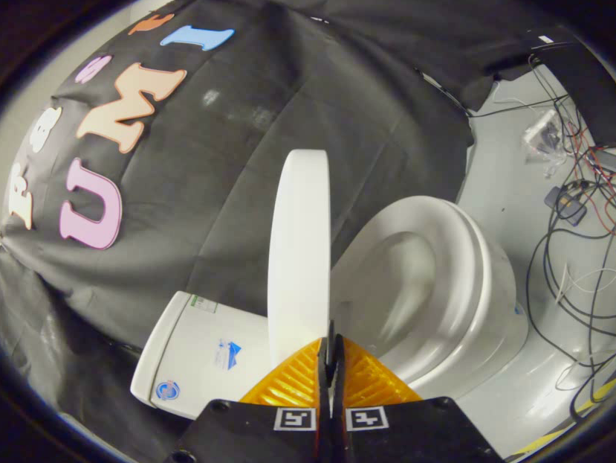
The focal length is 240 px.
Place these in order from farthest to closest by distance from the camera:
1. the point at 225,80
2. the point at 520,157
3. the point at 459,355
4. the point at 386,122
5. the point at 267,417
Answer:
the point at 386,122
the point at 225,80
the point at 520,157
the point at 459,355
the point at 267,417

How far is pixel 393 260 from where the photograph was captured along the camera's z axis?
0.37 metres

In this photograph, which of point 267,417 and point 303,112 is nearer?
point 267,417

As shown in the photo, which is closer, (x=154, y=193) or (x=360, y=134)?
(x=154, y=193)

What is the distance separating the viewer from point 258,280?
733mm

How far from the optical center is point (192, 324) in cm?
43.3

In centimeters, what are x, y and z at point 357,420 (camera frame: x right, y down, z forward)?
(1.4, 7.1, 5.6)

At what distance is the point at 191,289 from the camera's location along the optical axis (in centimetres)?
70.0

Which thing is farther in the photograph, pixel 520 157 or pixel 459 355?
pixel 520 157

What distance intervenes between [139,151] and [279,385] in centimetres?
82.4

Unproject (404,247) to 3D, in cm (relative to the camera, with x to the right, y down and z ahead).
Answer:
(14.9, 2.7, 35.6)

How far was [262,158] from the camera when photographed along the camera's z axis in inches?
27.51

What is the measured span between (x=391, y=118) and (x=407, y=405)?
893mm

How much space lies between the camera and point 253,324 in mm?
503

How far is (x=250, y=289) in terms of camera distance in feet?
2.40

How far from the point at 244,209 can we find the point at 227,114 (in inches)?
14.04

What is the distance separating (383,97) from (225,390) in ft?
3.41

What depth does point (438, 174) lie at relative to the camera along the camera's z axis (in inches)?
30.41

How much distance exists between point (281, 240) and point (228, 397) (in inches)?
14.76

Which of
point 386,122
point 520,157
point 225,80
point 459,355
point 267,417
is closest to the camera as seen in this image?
point 267,417

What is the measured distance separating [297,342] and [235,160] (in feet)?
2.22

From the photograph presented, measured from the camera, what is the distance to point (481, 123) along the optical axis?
0.75 metres

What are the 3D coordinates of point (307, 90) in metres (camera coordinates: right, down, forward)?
(-0.018, -0.548, 0.697)
